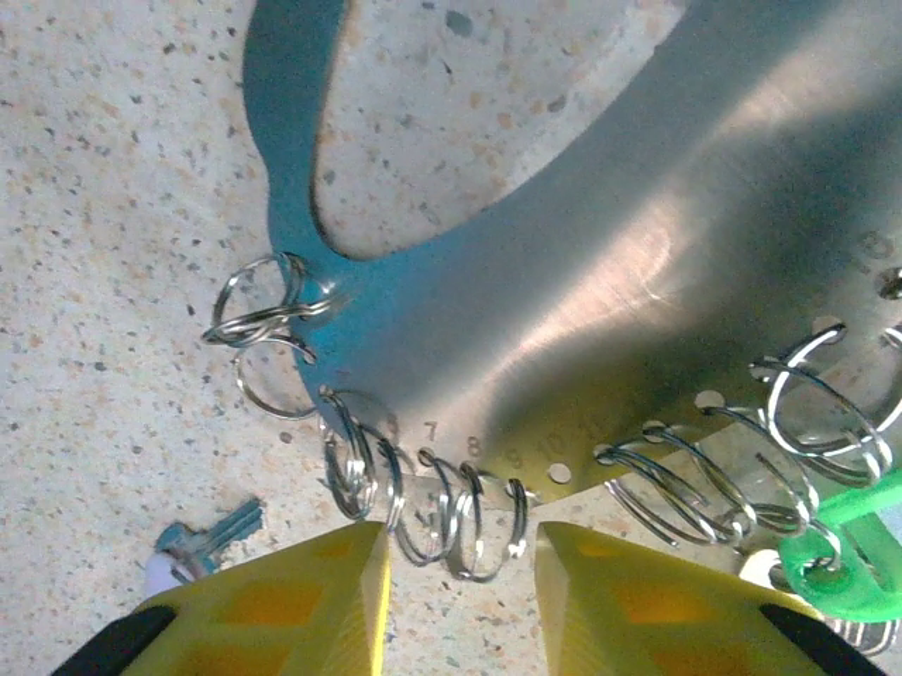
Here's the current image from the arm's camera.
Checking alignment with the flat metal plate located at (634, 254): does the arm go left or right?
Right
